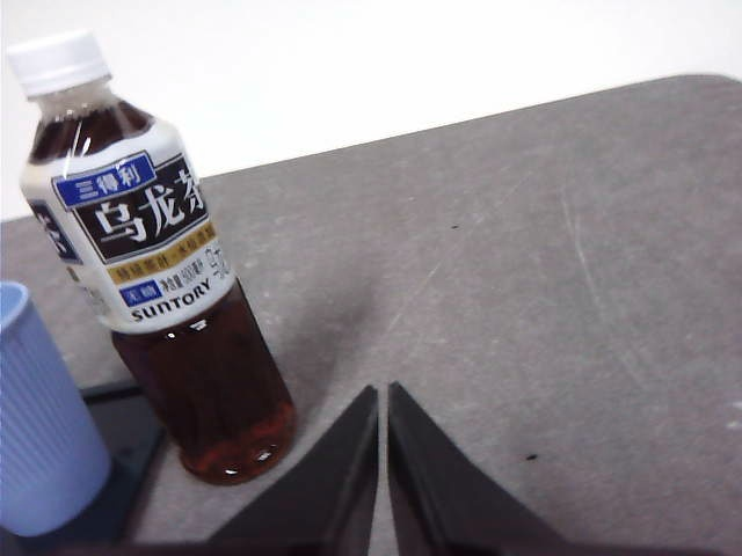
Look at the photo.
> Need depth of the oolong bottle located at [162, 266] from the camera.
It's about 205 millimeters away.
